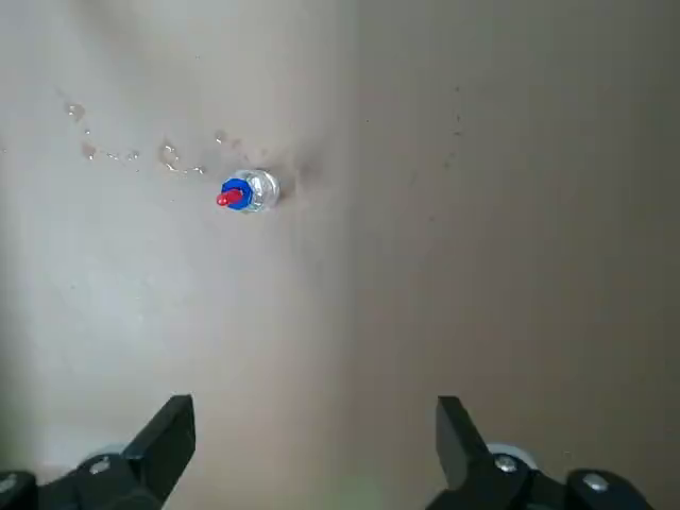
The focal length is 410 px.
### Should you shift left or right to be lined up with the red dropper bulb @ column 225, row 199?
left

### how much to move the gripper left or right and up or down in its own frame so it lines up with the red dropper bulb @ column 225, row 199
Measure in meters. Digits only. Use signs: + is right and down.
[-0.118, -0.083]

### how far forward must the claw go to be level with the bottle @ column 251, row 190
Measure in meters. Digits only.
0.330

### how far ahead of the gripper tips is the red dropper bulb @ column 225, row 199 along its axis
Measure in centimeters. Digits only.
30.0

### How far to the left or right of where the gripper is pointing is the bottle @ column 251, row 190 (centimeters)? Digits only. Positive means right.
-9.6

